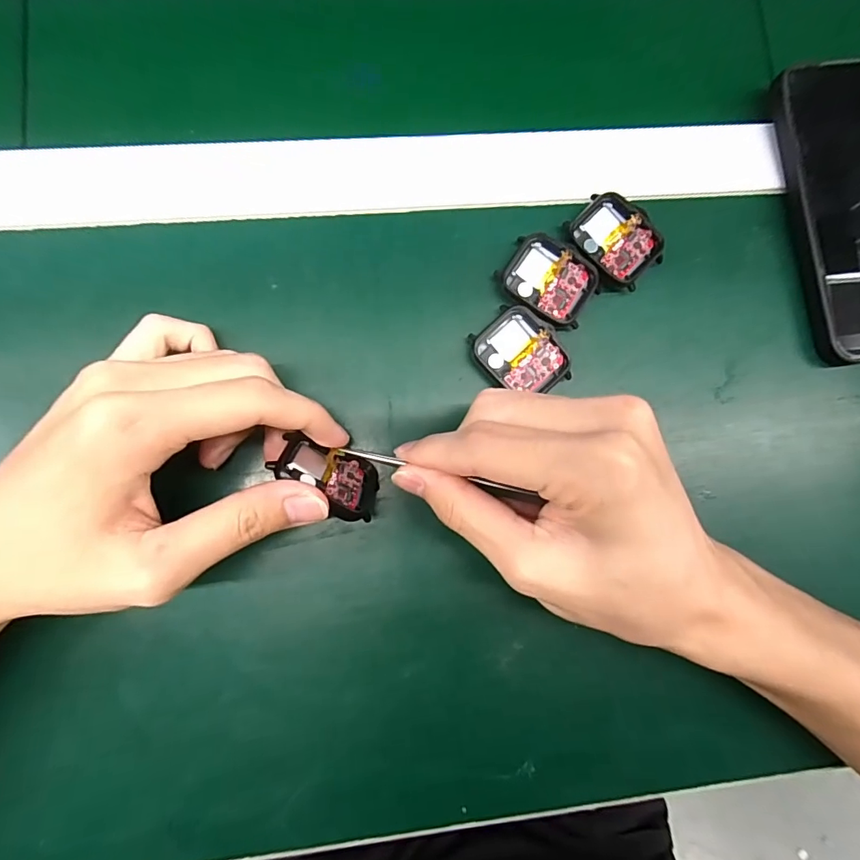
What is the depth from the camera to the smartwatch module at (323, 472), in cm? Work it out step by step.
Edges: (265, 464), (374, 511)
Actual span across the view ≈ 5.3 cm
Apparent span = √((374 - 265)² + (511 - 464)²) = 119 px
Focal length ≈ 470 px
Distance = focal length × actual span / apparent span = 470 × 5.3 / 119 = 20.9 cm
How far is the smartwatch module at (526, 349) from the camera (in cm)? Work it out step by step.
Edges: (505, 306), (567, 379)
Actual span across the view ≈ 4.8 cm
Apparent span = √((567 - 505)² + (379 - 306)²) = 96 px
Distance = focal length × actual span / apparent span = 470 × 4.8 / 96 = 23.5 cm
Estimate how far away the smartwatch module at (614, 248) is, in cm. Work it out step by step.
Edges: (591, 196), (660, 262)
Actual span across the view ≈ 5.0 cm
Apparent span = √((660 - 591)² + (262 - 196)²) = 95 px
Distance = focal length × actual span / apparent span = 470 × 5.0 / 95 = 24.7 cm
